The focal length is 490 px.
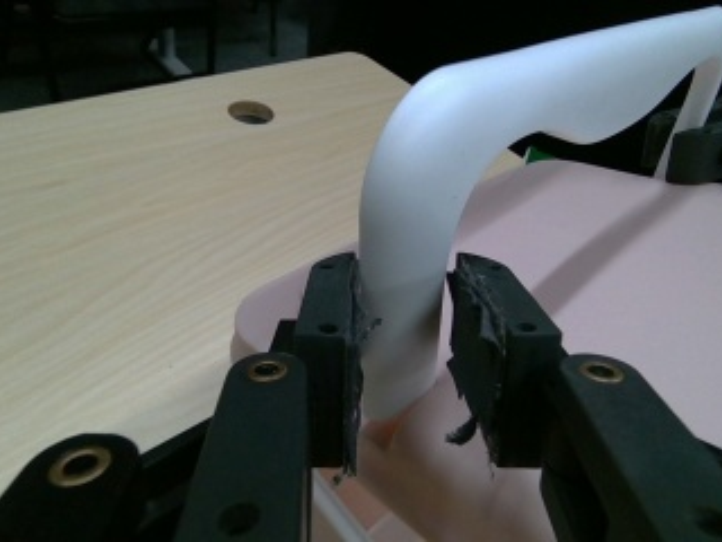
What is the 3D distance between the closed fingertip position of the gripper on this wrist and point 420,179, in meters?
0.041

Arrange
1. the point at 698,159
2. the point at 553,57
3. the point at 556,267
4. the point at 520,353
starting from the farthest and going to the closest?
the point at 698,159 → the point at 556,267 → the point at 553,57 → the point at 520,353

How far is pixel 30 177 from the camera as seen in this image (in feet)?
1.292

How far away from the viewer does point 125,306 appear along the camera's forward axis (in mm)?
331

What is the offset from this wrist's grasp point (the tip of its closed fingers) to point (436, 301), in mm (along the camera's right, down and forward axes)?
(4, -2, -19)

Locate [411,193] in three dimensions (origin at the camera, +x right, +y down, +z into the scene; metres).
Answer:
(0.008, -0.013, 0.080)

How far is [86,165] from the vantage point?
16.41 inches

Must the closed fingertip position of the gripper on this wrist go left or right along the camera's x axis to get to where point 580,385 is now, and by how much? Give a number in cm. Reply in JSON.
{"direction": "right", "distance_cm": 1.9}

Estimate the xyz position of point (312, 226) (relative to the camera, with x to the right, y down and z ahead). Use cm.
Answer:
(-4.2, -3.8, 42.9)

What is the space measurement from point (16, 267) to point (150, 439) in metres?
0.161

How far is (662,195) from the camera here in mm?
209

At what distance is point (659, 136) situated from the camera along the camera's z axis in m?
0.227

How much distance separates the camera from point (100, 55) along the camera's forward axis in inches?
66.51

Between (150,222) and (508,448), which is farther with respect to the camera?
(150,222)

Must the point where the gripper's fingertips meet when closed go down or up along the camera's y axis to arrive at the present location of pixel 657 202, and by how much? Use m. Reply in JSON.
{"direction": "up", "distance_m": 0.037}

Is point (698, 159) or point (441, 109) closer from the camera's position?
point (441, 109)

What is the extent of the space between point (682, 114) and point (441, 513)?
20.9 centimetres

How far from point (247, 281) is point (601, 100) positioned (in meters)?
0.297

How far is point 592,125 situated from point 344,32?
4.925 feet

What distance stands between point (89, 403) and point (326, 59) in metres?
0.543

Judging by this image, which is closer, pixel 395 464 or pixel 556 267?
pixel 395 464

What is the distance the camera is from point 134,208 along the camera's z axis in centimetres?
39.5

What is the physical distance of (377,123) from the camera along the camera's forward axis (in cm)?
58.1

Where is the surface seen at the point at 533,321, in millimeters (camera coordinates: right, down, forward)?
(27, 8, 76)

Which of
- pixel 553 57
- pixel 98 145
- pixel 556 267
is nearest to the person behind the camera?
pixel 553 57

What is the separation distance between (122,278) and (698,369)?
0.338 metres

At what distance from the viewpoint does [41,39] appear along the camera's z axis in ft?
3.622
